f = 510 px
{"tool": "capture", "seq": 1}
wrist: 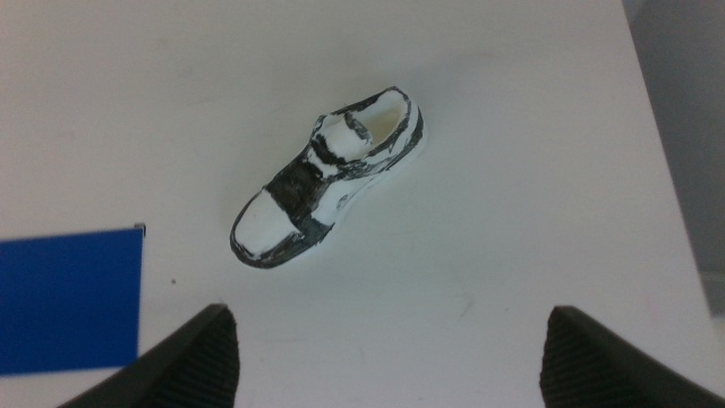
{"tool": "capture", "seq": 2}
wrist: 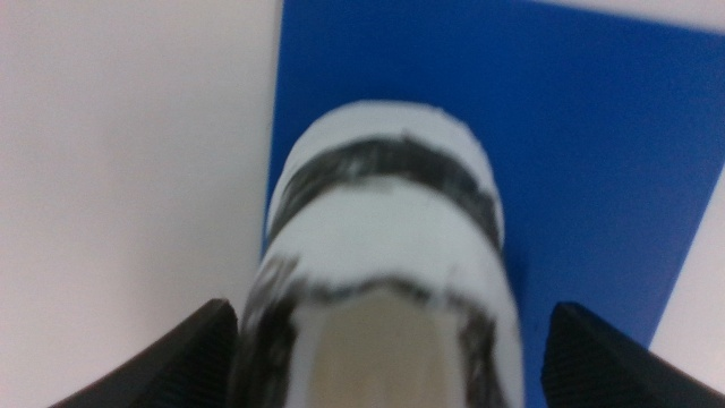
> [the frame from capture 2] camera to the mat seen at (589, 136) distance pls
11.5 cm
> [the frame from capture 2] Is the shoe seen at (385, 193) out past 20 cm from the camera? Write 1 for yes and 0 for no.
0
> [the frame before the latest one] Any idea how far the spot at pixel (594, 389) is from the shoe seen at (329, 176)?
24.4 cm
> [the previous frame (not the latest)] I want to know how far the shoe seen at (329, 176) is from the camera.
32.5 cm
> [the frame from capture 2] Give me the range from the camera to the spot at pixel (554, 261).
12.5 cm
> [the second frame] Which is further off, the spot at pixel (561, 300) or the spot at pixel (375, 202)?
the spot at pixel (561, 300)
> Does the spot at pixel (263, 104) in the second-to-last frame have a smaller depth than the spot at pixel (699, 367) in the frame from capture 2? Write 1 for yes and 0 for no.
0
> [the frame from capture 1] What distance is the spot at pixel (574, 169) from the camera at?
36.5 cm
